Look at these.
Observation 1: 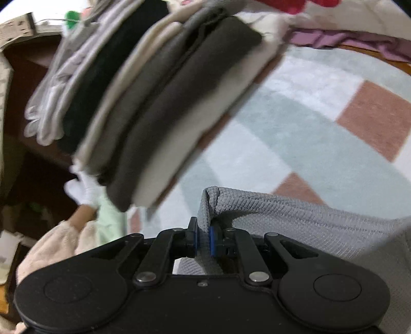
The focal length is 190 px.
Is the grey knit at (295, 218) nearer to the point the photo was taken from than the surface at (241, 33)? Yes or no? Yes.
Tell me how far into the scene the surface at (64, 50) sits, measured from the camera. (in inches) 6.4
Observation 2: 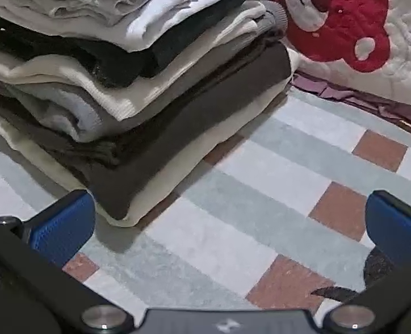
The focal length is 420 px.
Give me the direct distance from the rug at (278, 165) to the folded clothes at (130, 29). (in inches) 11.2
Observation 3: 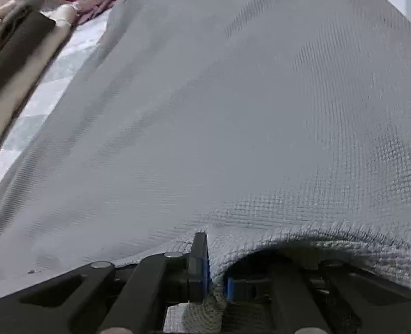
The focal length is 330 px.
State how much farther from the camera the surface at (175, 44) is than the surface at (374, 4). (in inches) 4.0
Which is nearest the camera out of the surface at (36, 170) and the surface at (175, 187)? surface at (175, 187)
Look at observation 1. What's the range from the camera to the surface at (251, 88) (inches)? 10.0
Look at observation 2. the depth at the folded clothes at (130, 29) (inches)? 12.8
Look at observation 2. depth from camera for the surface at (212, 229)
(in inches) 18.4
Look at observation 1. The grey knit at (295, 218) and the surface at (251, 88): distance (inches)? 8.1
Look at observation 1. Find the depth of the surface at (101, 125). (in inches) 9.0
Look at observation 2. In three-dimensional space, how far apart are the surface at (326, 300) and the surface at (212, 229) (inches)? 5.8
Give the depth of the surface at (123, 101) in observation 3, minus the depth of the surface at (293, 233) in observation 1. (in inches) 7.2
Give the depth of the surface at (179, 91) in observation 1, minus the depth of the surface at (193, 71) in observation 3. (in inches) -2.0
